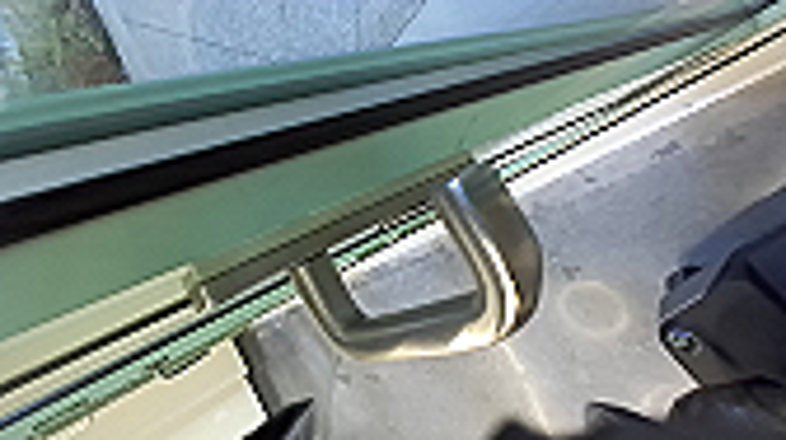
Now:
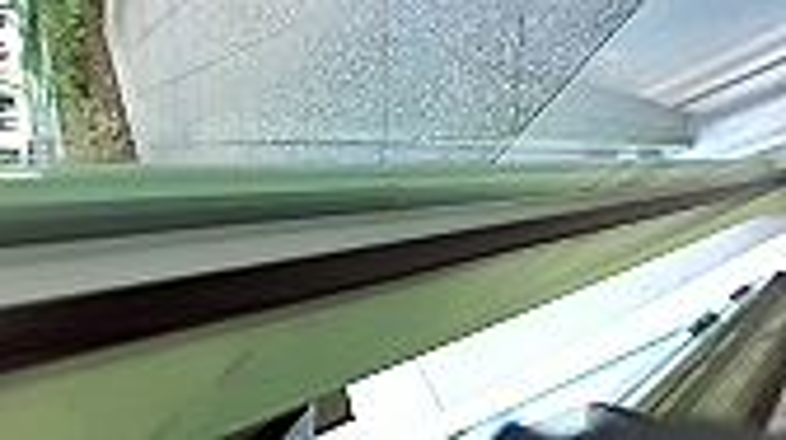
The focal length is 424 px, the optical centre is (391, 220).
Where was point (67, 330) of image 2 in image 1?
on the gripper
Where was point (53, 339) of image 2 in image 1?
on the gripper
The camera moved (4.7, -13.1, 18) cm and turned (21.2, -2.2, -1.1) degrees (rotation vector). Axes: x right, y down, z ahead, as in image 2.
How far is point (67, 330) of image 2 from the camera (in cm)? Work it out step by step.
Same point in image 1: it moves with the camera, so can't triangulate
Estimated depth ≈ 11.5 cm
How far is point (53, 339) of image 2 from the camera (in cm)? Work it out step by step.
Same point in image 1: it moves with the camera, so can't triangulate
Estimated depth ≈ 11.3 cm
